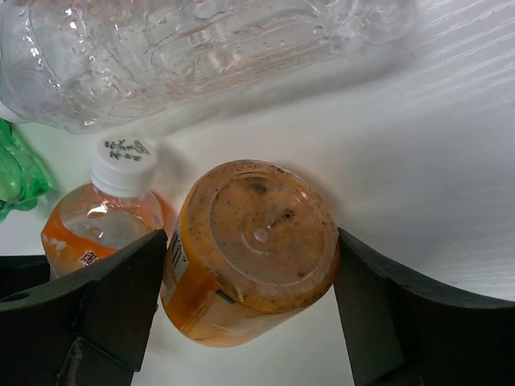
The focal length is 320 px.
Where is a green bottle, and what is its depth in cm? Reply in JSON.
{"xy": [24, 176], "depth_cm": 23.3}
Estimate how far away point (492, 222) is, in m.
0.13
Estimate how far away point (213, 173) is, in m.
0.12
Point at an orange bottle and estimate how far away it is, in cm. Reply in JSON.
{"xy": [251, 259], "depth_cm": 10.6}
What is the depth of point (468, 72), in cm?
11.4
